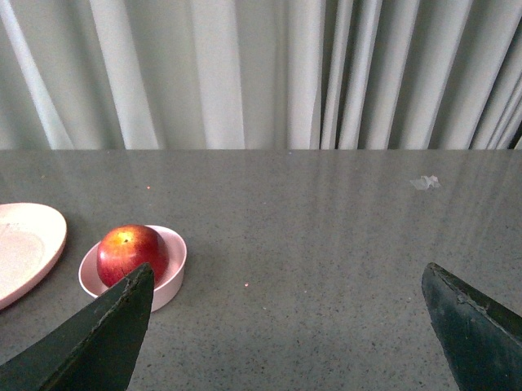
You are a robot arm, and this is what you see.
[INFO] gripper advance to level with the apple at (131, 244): 20.1 centimetres
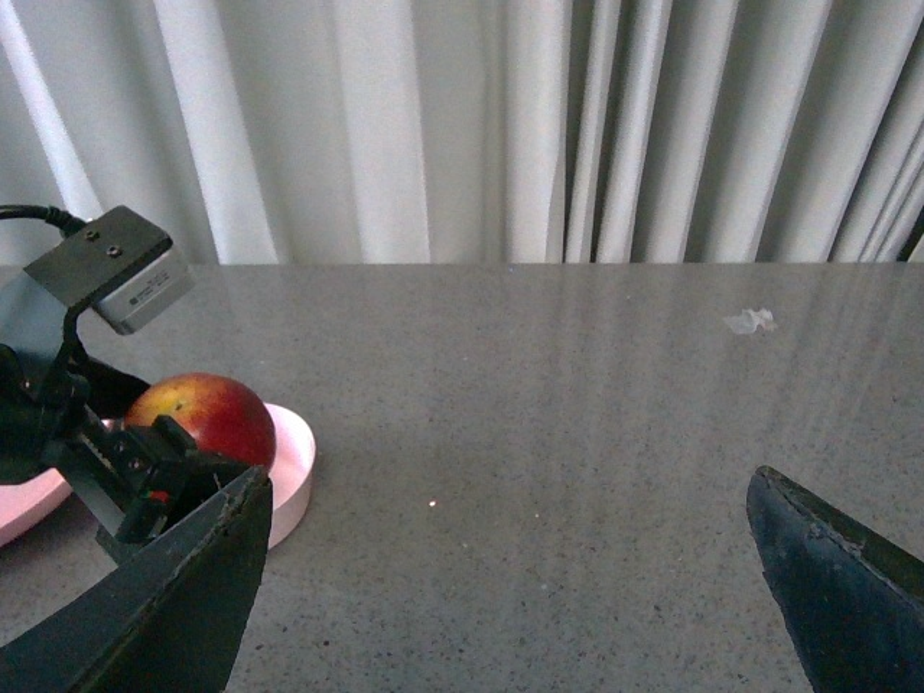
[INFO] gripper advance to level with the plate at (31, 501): 19.4 centimetres
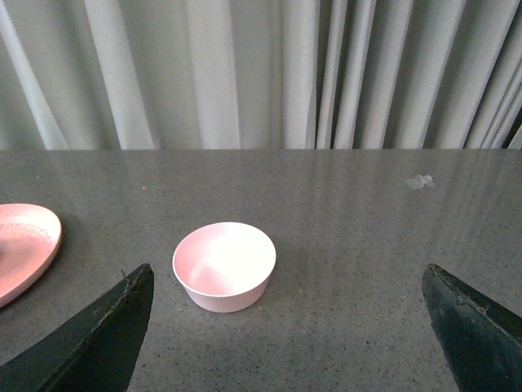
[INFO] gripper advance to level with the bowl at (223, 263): 26.0 centimetres
